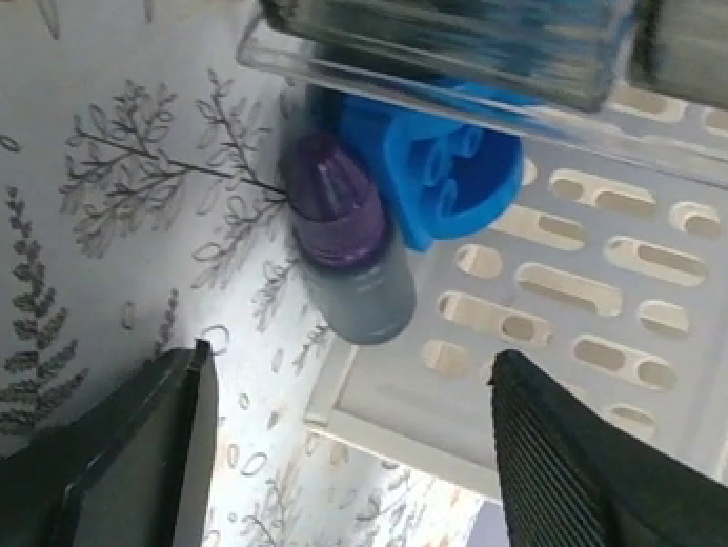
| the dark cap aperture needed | 1.6 cm |
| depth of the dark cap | 16.2 cm |
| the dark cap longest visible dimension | 2.6 cm |
